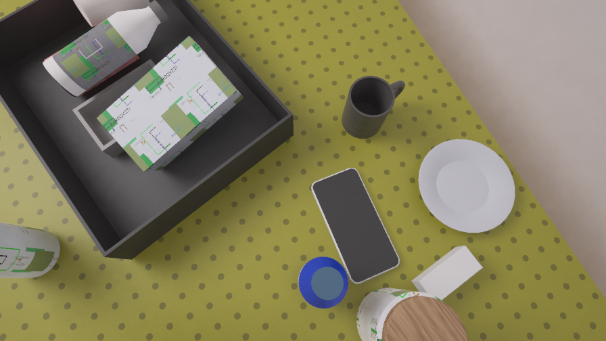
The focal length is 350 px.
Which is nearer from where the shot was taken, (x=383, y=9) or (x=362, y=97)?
(x=362, y=97)

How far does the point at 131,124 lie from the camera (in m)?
0.473

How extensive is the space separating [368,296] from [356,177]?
17.0 centimetres

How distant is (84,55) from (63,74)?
0.036 meters

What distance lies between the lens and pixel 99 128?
547 millimetres

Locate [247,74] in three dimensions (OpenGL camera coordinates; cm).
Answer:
(-8.3, 14.4, -52.5)

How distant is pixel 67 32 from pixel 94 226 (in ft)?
1.220

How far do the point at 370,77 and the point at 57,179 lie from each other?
443 mm

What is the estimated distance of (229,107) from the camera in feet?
1.701

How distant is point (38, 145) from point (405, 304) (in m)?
0.512

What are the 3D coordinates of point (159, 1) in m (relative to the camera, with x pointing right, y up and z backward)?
(-0.256, 0.303, -0.623)

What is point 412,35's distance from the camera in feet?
2.017

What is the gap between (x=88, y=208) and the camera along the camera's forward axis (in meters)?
0.477

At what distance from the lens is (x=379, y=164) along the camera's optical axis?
0.545 m

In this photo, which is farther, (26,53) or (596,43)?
(26,53)

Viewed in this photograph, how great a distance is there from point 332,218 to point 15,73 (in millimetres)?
571

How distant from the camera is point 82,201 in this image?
475mm

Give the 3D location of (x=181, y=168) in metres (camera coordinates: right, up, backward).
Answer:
(-0.186, 0.004, -0.534)

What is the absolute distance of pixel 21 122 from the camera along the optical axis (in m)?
0.483

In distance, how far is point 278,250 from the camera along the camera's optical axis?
0.504 m

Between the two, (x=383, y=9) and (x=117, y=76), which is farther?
(x=383, y=9)
